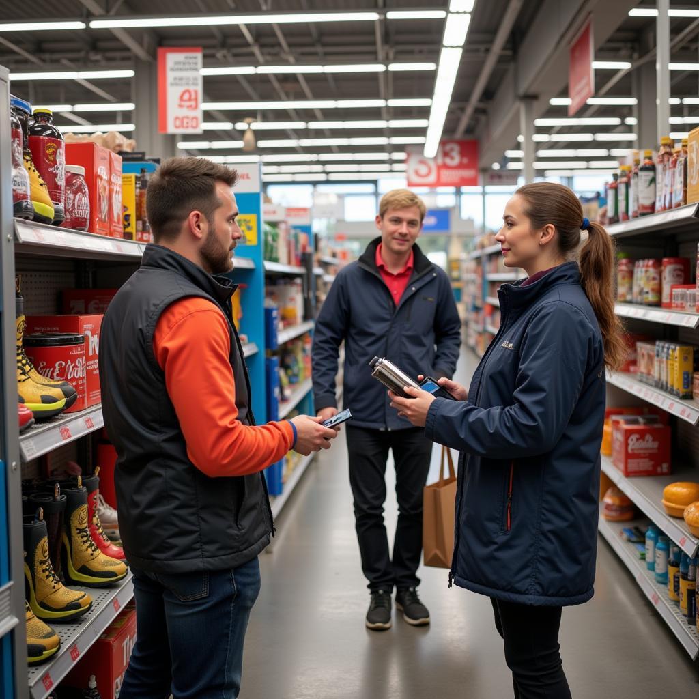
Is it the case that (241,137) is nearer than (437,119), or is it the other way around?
(437,119)

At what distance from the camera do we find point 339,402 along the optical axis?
10078mm

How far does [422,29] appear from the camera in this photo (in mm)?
11930

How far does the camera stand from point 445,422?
6.34 ft

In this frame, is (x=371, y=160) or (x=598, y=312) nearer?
(x=598, y=312)

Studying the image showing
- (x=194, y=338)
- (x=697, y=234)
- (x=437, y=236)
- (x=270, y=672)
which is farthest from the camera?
(x=437, y=236)

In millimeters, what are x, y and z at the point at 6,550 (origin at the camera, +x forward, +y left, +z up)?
(1737, 806, -472)

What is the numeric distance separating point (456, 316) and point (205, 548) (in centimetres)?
218

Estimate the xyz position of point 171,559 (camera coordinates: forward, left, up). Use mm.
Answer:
(1646, 396, -467)

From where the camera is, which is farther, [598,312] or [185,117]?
[185,117]

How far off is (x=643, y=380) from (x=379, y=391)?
1.62 meters

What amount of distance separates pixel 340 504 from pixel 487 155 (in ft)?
43.9

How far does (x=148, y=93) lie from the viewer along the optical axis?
11.4m

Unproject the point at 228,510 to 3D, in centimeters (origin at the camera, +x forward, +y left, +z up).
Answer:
(170, 28, -37)

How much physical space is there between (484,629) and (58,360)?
2261 millimetres

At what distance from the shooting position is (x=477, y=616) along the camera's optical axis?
11.5 ft

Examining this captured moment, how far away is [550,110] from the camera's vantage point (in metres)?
16.8

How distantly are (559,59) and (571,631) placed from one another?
7.65 m

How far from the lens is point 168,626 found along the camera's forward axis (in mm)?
1712

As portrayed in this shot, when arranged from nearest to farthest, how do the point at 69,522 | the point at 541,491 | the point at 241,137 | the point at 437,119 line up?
the point at 541,491, the point at 69,522, the point at 437,119, the point at 241,137

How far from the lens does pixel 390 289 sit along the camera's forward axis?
11.2 feet

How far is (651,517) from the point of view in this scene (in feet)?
11.1

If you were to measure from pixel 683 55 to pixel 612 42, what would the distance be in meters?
1.72
